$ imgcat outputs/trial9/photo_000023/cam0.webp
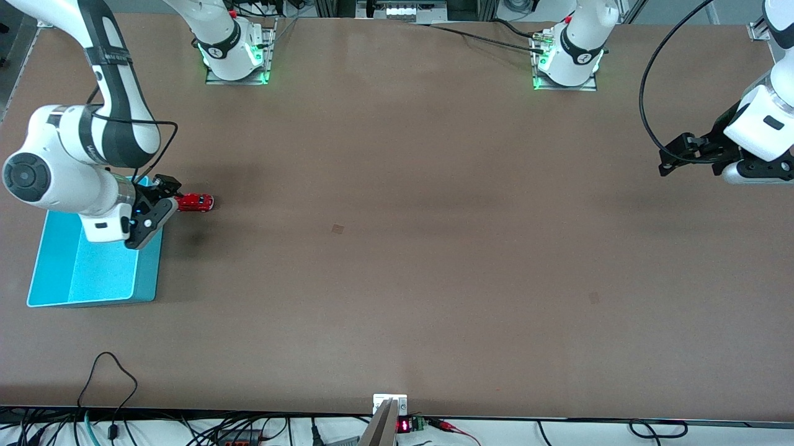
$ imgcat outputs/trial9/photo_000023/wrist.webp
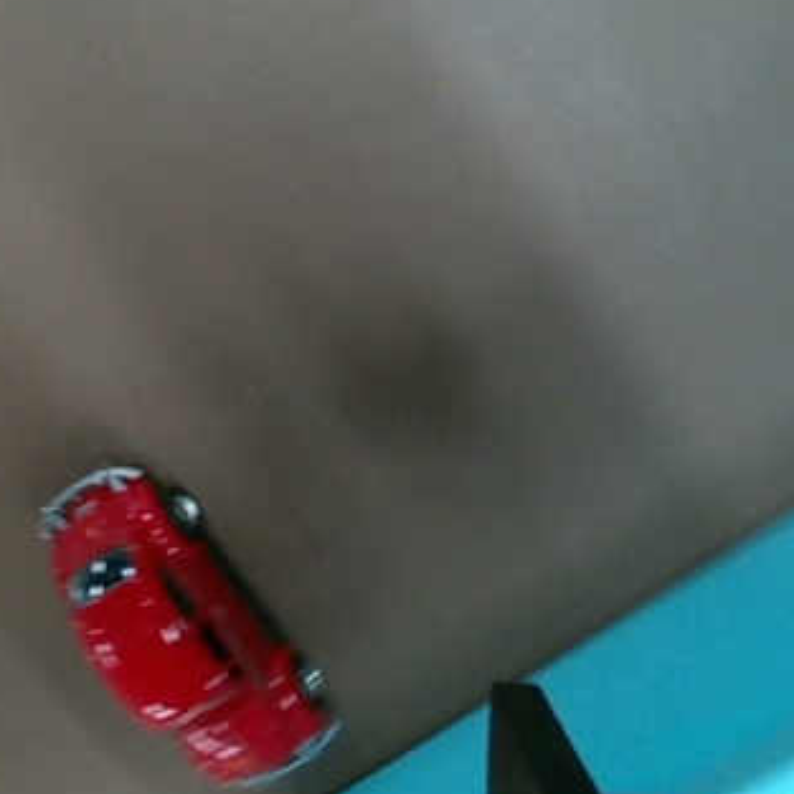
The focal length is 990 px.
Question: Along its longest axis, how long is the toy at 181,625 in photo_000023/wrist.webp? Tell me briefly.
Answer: It's 0.110 m long.

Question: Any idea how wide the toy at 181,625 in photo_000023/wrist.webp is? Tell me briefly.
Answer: It's about 0.050 m across.

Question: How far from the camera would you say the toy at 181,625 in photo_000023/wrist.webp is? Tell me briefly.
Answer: The toy at 181,625 in photo_000023/wrist.webp sits about 0.278 m away.

